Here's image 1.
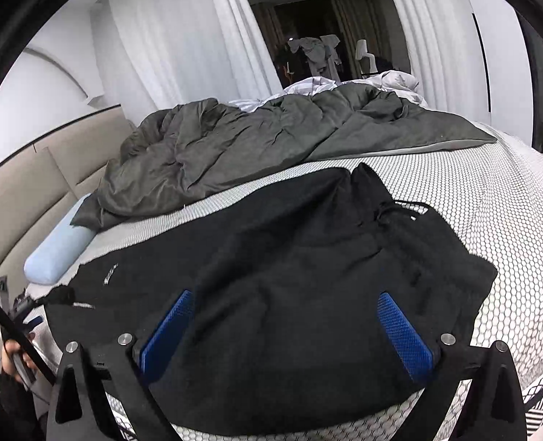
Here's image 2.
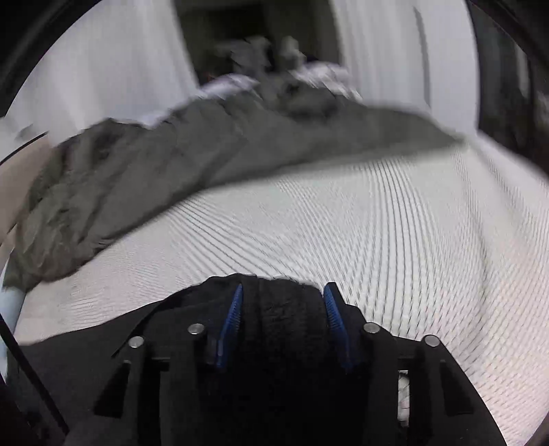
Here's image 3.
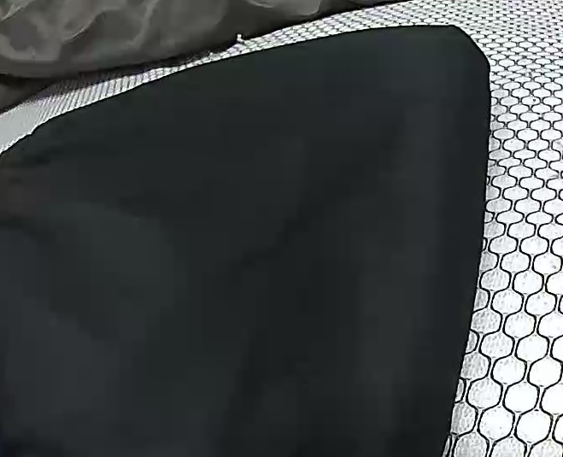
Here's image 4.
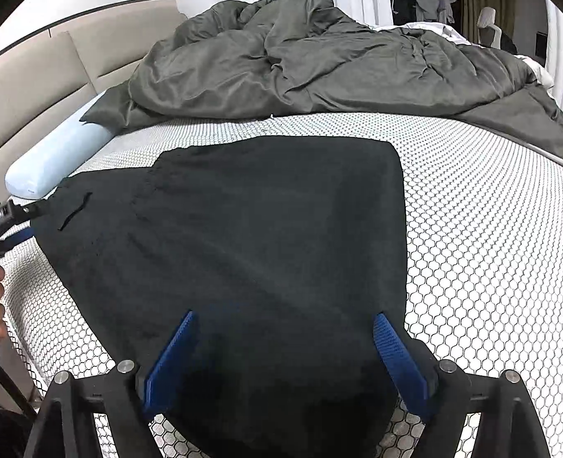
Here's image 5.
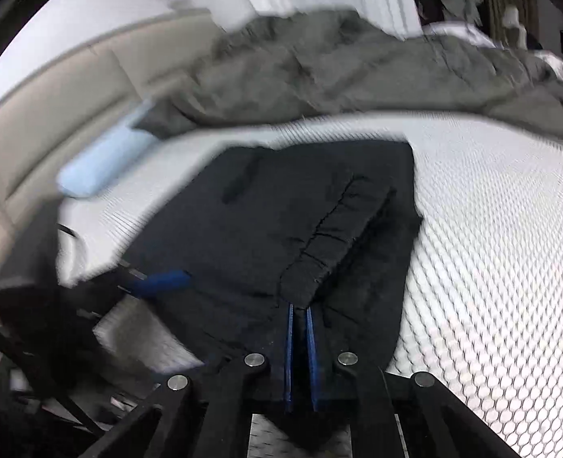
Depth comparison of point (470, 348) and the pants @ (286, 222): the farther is the pants @ (286, 222).
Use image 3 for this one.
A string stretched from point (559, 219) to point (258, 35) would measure 15.2 inches.
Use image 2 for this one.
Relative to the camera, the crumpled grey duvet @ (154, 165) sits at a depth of 15.6 inches.
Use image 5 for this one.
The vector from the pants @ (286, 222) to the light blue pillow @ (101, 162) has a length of 31.7 inches.
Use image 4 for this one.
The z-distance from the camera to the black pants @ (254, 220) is 7.8 inches.
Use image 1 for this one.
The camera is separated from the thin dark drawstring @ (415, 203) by 11.8 inches.
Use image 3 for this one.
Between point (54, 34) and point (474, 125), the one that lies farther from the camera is point (54, 34).
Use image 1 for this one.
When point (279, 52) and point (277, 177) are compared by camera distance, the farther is point (279, 52).
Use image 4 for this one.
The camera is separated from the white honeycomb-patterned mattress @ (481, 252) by 6.9 inches.
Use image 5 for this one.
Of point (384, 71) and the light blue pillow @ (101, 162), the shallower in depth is point (384, 71).
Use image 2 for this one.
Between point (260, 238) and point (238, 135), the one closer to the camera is point (260, 238).
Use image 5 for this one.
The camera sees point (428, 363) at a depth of 4.6 inches.
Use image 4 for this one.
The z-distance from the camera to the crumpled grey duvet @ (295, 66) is 18.1 inches.
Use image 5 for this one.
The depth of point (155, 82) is 46.6 inches.
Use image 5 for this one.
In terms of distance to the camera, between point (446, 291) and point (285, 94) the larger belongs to point (285, 94).
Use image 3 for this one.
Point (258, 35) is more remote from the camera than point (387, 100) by 11.6 inches.
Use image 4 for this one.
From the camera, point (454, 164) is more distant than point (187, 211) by 2.2 inches.
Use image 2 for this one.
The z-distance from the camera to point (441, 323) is 4.9 inches.
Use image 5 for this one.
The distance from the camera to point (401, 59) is 17.0 inches.
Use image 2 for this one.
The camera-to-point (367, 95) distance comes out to 50.9 inches.
